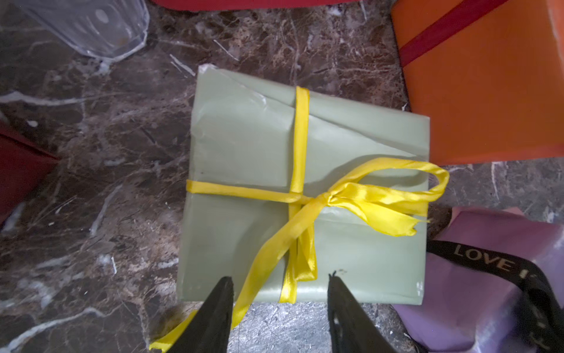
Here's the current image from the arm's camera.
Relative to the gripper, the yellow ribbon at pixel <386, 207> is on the right.
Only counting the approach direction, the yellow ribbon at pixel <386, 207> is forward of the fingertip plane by 4.3 cm.
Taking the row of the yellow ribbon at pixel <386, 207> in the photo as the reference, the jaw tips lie below it.
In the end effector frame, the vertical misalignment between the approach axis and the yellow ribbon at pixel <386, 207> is 1.3 cm up.
